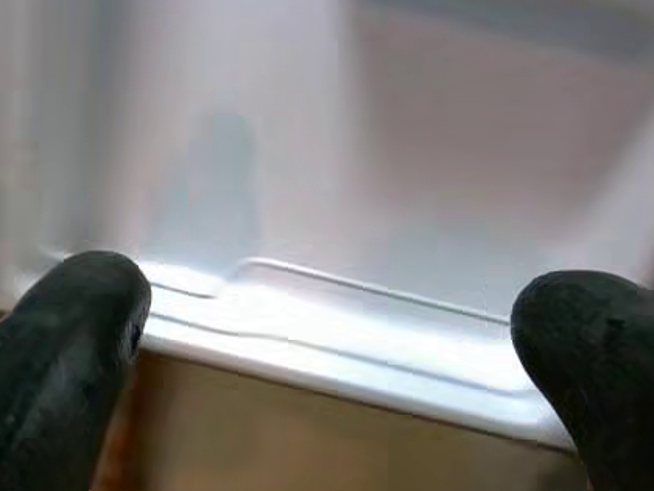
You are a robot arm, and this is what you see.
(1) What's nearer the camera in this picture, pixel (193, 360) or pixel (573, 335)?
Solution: pixel (573, 335)
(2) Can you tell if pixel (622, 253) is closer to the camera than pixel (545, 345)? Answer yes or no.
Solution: no
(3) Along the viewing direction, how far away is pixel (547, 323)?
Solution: ~0.095 m
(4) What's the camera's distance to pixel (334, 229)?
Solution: ~0.373 m
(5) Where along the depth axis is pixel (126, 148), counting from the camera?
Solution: ~0.373 m
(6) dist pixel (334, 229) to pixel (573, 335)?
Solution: ~0.287 m
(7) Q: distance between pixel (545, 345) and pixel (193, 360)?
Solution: ~0.289 m
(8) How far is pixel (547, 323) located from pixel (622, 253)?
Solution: ~0.273 m
